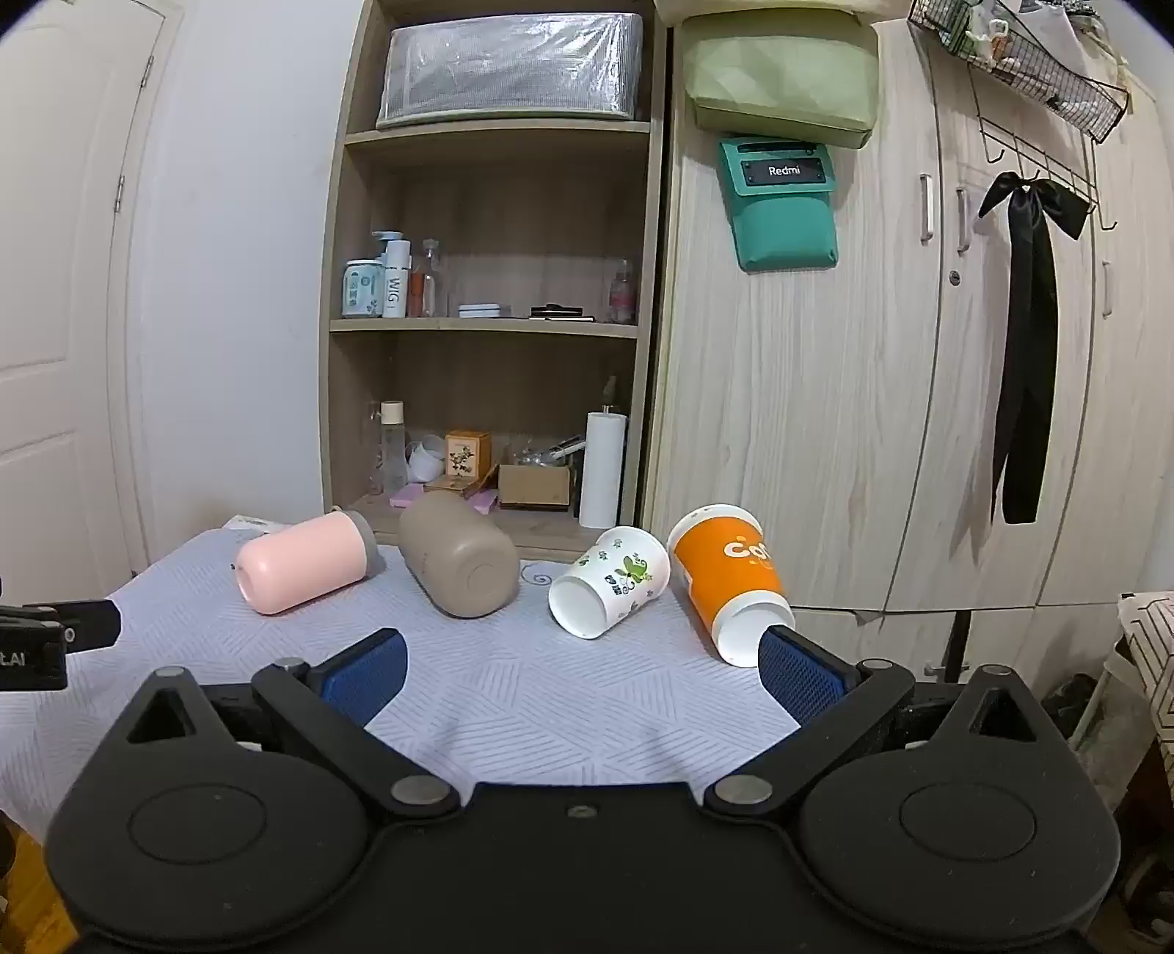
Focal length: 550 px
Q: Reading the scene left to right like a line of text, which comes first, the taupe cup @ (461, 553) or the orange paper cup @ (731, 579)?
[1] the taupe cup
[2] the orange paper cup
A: 1
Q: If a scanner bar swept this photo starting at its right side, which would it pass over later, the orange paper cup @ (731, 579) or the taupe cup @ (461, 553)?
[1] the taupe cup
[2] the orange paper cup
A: 1
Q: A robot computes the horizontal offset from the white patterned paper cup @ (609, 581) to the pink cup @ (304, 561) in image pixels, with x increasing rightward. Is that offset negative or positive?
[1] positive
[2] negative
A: 2
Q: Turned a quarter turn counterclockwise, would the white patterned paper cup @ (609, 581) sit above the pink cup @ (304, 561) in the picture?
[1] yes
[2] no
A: 1
